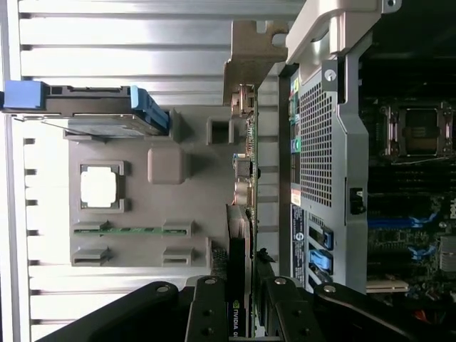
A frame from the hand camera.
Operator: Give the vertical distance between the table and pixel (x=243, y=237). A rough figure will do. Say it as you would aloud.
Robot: Two hundred thirty-four millimetres.
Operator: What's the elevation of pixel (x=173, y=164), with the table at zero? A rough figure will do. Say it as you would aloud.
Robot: One hundred forty-four millimetres.
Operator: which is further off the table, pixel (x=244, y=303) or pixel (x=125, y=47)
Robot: Pixel (x=244, y=303).
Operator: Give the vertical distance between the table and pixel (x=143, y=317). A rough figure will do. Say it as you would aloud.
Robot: Two hundred eighty-two millimetres.
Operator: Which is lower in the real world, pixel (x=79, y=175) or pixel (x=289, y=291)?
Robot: Pixel (x=79, y=175).
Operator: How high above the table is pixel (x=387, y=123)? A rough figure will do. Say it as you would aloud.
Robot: Seventeen millimetres.
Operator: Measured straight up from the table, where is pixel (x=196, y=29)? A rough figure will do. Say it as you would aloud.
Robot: Zero millimetres.
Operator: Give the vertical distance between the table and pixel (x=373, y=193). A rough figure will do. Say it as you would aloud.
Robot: Nineteen millimetres.
